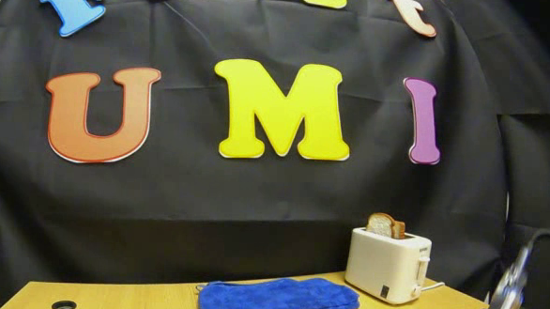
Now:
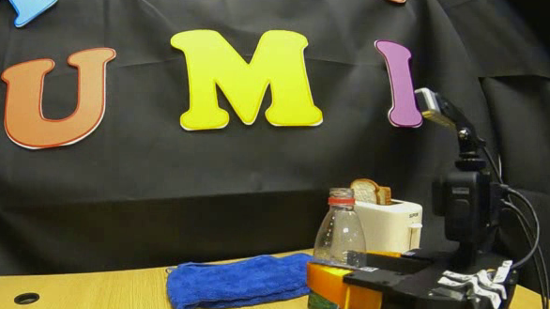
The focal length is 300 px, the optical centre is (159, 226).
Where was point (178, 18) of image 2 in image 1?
[222, 44]
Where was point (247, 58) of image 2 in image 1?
[285, 91]
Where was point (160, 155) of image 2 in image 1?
[198, 179]
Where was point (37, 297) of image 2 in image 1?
[73, 305]
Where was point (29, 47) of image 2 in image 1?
[74, 58]
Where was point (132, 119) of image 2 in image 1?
[174, 142]
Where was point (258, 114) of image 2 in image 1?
[291, 146]
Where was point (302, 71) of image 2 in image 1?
[335, 107]
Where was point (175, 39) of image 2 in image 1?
[219, 67]
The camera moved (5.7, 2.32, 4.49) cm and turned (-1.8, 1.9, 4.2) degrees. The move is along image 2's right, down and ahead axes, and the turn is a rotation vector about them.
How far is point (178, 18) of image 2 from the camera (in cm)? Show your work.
In image 1: (222, 44)
Lens distortion: too large to triangulate
Estimated depth ~ 57.7 cm
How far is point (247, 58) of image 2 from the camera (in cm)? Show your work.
In image 1: (285, 91)
Lens distortion: too large to triangulate
Estimated depth ~ 57.8 cm
